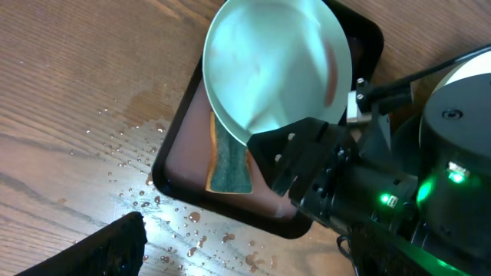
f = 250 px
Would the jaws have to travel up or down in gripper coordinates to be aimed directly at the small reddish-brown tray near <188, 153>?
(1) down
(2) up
1

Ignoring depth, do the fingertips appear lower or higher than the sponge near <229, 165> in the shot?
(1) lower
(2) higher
1

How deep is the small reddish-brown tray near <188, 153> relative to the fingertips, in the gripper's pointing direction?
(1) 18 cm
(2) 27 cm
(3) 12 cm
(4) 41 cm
1

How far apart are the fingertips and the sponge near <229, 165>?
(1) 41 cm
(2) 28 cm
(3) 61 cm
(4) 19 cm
4

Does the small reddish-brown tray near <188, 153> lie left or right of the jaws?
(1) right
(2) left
2

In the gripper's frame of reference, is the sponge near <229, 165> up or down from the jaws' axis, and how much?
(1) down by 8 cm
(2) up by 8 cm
1

